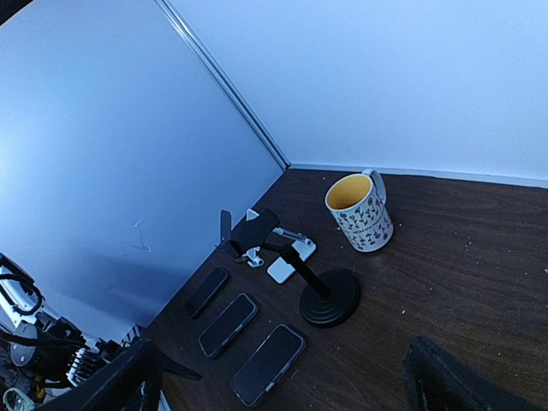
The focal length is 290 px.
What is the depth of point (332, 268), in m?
0.535
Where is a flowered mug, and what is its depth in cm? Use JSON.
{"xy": [360, 210], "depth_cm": 44.4}
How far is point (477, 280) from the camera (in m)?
0.343
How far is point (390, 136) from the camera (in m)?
0.592
